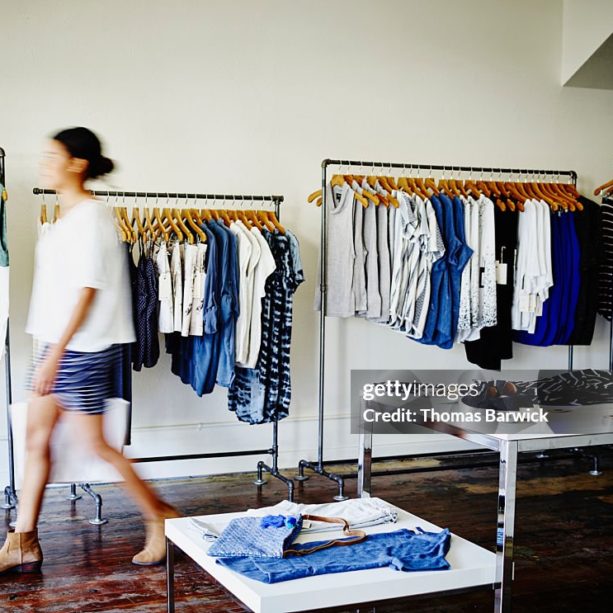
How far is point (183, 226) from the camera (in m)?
4.215
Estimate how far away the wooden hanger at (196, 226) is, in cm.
419.1
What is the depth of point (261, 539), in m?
2.219
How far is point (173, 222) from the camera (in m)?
4.211
